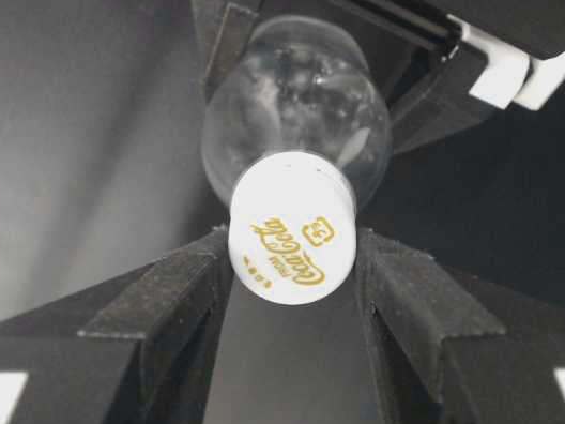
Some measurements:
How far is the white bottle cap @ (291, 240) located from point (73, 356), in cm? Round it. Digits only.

8

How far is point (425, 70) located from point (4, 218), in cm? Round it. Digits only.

24

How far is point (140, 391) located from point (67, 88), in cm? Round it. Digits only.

28

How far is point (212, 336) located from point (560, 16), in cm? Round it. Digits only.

9

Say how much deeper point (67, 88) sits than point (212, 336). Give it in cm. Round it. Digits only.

20

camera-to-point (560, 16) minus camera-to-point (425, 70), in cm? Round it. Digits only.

-12

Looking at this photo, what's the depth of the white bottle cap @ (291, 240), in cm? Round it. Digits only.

15

